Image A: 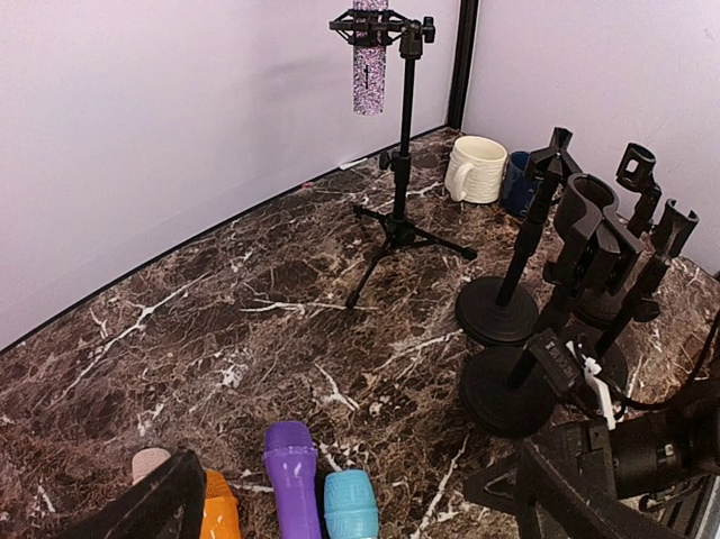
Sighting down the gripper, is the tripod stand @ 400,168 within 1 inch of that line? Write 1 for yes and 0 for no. 0
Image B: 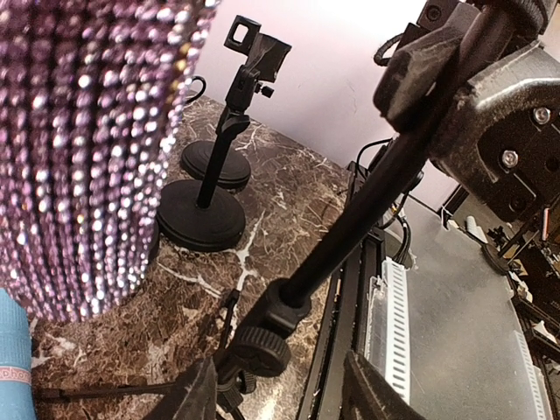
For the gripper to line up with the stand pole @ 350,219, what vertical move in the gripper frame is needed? You need 2.0 inches up.
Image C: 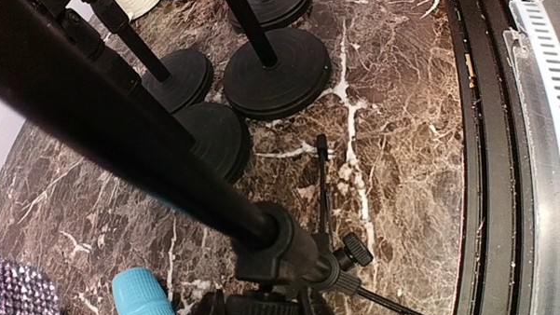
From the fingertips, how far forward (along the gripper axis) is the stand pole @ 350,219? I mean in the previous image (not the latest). Approx. 0.6 inches.
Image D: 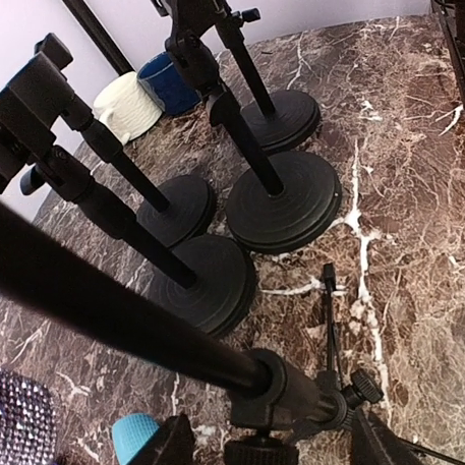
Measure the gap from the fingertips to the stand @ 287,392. Around 0.6 inches to the stand @ 287,392.
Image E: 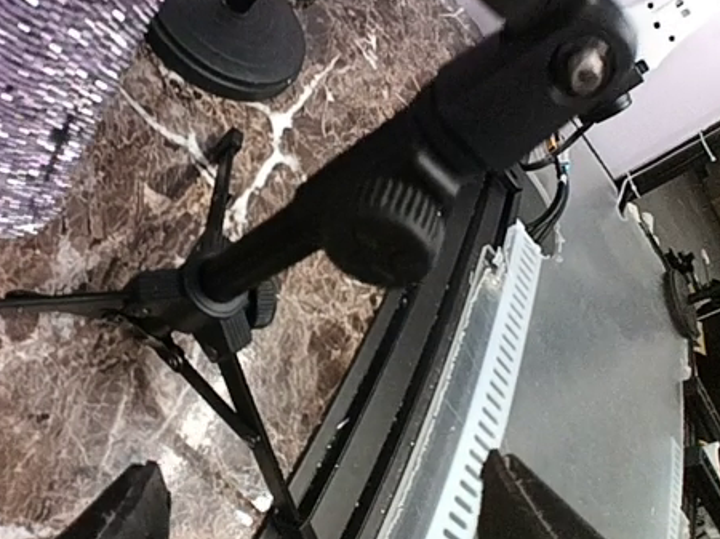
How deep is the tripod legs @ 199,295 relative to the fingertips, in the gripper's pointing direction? Close to 2.7 inches.
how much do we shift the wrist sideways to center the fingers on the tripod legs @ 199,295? That's 1.4 inches left.
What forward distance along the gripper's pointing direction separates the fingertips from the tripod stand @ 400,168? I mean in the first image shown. That'd be 15.0 inches.
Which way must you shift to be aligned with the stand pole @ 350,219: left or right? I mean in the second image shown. Hmm, right.
